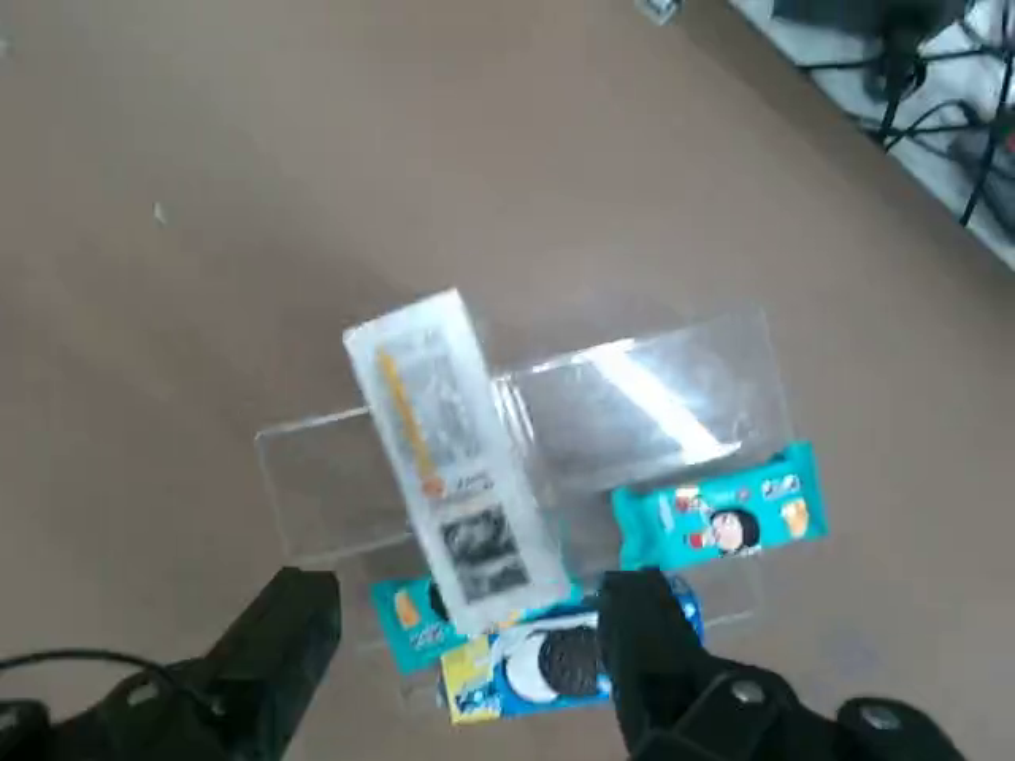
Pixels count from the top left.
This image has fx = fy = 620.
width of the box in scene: 35 mm
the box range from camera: 177 mm
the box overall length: 95 mm
